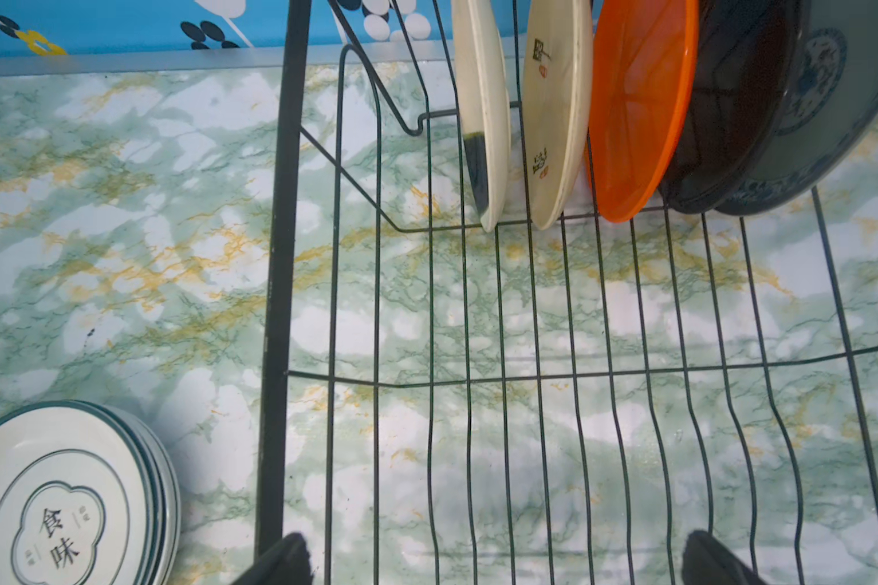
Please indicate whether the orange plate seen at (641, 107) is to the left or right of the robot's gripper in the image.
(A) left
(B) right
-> (B)
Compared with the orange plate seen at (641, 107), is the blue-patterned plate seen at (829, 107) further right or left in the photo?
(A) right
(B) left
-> (A)
